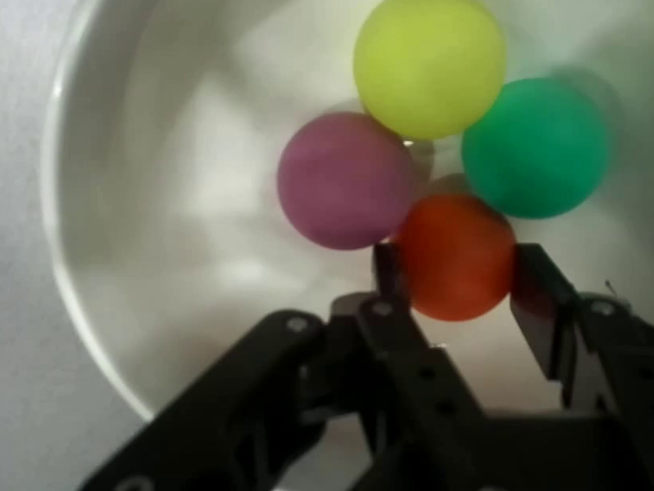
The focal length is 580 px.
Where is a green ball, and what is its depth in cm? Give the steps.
Position in the image: (536, 144)
Opposite edges: (492, 206), (584, 96)
Span in the image = sqrt((584 - 492)**2 + (206 - 96)**2) = 143 px
True span ~ 3.7 cm
Distance = focal length * true span / span in the image = 580 * 3.7 / 143 = 15.0 cm
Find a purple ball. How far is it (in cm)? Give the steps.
Position in the image: (346, 168)
Opposite edges: (288, 142), (402, 221)
Span in the image = sqrt((402 - 288)**2 + (221 - 142)**2) = 139 px
True span ~ 3.8 cm
Distance = focal length * true span / span in the image = 580 * 3.8 / 139 = 15.9 cm
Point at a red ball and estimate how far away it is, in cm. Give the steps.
Position in the image: (455, 241)
Opposite edges: (455, 195), (455, 320)
Span in the image = 320 - 195 = 125 px
True span ~ 3.5 cm
Distance = focal length * true span / span in the image = 580 * 3.5 / 125 = 16.2 cm
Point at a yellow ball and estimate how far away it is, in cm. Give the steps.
Position in the image: (430, 51)
Opposite edges: (353, 61), (505, 61)
Span in the image = 505 - 353 = 152 px
True span ~ 3.8 cm
Distance = focal length * true span / span in the image = 580 * 3.8 / 152 = 14.5 cm
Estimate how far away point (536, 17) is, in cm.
16.3
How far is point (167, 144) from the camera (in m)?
0.16
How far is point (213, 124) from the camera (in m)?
0.17
